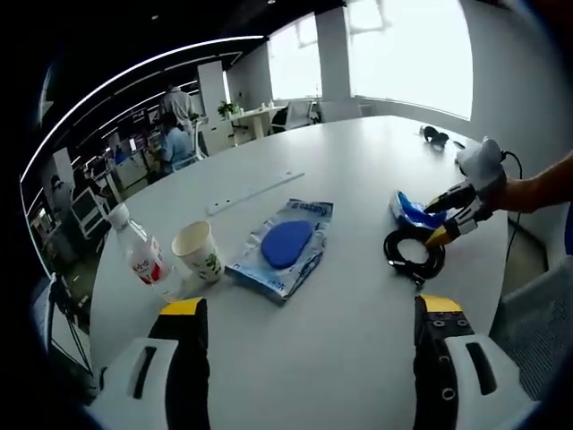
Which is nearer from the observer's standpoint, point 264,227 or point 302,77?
point 264,227

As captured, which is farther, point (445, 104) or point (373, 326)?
point (445, 104)

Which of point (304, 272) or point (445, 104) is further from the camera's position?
point (445, 104)

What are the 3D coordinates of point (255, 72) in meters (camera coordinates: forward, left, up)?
(3.764, 1.323, 3.938)

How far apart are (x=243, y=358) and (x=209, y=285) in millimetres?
136

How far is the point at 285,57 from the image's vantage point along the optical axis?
2857 mm

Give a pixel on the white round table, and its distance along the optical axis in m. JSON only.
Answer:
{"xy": [340, 161], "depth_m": 0.600}

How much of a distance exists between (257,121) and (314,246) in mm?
3815

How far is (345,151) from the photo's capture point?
67.6cm

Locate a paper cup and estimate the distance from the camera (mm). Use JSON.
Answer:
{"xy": [199, 252], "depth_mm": 225}

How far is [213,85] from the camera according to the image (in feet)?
12.906

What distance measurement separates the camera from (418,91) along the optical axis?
5.079 ft

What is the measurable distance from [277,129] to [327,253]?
2458mm

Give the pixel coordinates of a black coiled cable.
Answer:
(414, 256)

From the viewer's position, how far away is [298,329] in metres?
0.207

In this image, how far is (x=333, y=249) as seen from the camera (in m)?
0.306

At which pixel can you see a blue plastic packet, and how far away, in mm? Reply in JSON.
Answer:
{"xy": [412, 207], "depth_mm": 331}

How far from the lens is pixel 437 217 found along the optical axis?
315 mm

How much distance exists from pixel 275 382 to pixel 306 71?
154.13 inches

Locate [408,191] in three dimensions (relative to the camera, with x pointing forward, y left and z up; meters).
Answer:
(0.426, -0.262, 0.074)

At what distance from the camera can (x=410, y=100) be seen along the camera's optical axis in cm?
170.3

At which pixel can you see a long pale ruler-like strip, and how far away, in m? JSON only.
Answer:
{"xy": [255, 191], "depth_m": 0.490}

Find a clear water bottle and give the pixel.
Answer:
(140, 260)
